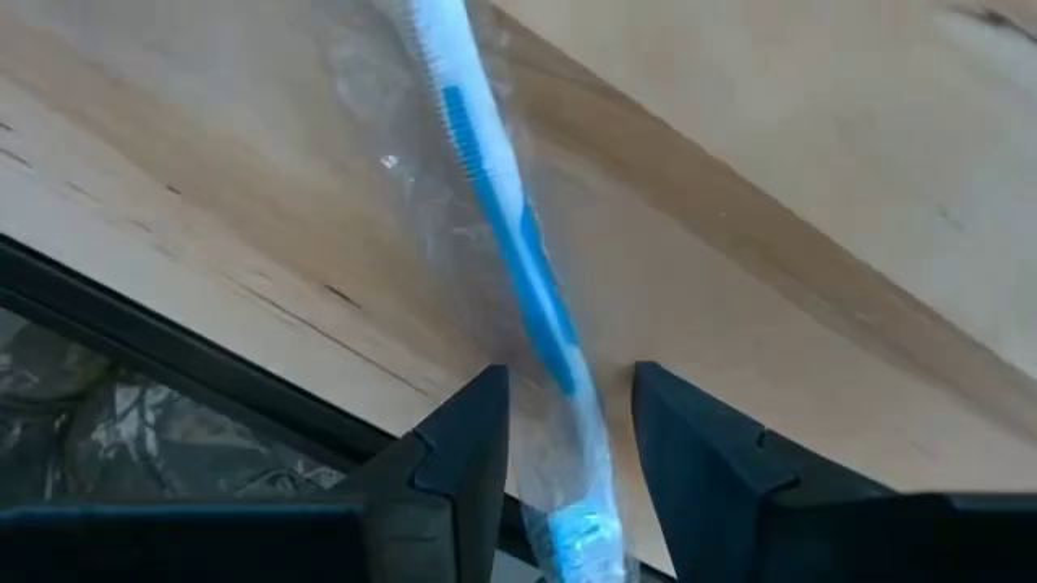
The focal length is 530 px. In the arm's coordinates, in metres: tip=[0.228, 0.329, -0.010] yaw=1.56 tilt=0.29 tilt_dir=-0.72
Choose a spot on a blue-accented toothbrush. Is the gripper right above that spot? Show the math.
Blue-accented toothbrush: at (585, 523)
Where the gripper would land: (579, 379)
Gap right in the picture ≈ 0.004 m
Gap up in the picture ≈ -0.026 m
Picture right, in the arm's axes = (cos(yaw), sin(yaw)) = (cos(1.56), sin(1.56)) = (0.011, 1.000)
Picture up, in the arm's axes = (-sin(yaw), cos(yaw)) = (-1.000, 0.011)
Move = gap right · picture right + gap up · picture up = 0.004 · (0.011, 1.000) + (-0.026) · (-1.000, 0.011) = (0.026, 0.004) m
New position = tip + move = (0.228, 0.329) + (0.026, 0.004) = (0.254, 0.333) m
Distance to move = √(0.026² + 0.004²) = 0.026 m
Lined up (within 0.02 m)? 0.026 ≥ 0.02, so no
